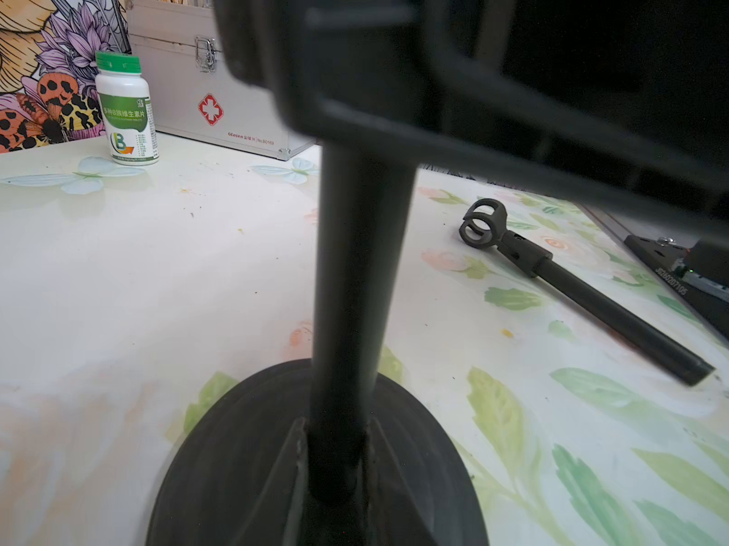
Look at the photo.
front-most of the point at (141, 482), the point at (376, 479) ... the point at (376, 479)
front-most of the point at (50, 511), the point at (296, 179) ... the point at (50, 511)
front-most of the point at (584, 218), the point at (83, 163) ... the point at (83, 163)
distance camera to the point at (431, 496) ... 11.4 centimetres
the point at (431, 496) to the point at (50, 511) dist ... 13.2 centimetres
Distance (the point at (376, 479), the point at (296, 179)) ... 37.5 centimetres
